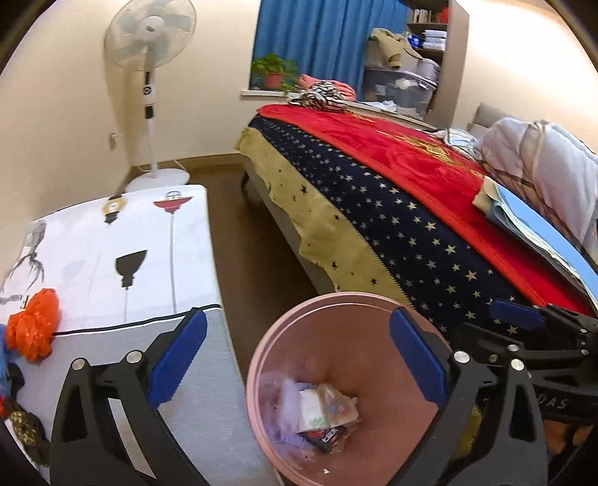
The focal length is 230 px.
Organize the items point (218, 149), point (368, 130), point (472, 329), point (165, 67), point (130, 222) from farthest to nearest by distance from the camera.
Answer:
point (218, 149)
point (165, 67)
point (368, 130)
point (130, 222)
point (472, 329)

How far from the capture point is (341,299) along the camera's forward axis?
28.0 cm

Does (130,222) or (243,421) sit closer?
(243,421)

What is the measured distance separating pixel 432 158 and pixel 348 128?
0.214 m

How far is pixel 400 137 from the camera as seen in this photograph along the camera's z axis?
57.6 cm

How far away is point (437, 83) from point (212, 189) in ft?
7.707

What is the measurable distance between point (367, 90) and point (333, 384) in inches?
99.09

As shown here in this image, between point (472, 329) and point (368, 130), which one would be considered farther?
point (368, 130)

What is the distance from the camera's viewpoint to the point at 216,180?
4.050ft

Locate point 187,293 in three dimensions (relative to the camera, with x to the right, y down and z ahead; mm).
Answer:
(-131, 56, 240)

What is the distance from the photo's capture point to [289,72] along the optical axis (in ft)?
4.588

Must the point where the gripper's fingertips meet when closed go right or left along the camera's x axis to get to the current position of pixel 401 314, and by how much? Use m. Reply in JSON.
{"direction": "right", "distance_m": 0.048}

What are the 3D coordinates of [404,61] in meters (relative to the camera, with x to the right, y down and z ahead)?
(1.005, -1.752, 1.518)

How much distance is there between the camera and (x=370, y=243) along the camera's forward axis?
336 millimetres

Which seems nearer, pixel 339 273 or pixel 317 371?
pixel 317 371

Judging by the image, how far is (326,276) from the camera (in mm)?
479

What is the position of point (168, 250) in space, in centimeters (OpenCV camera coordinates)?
(-18.6, 0.8, 28.7)

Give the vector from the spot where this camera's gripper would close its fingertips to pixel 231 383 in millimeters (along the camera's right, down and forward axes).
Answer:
(-61, 91, 44)

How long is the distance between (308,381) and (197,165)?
1.404 metres

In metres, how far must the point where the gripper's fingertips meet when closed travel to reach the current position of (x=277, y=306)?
0.585

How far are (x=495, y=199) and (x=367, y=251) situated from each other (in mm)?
204

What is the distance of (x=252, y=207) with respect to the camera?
108.8 centimetres

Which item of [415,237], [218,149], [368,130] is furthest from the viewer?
[218,149]

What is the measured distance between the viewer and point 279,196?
0.642m

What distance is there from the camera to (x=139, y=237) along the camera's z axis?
297 millimetres

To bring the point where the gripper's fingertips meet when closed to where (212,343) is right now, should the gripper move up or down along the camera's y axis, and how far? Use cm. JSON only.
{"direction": "down", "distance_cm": 6.3}

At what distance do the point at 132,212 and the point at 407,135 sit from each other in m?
0.885
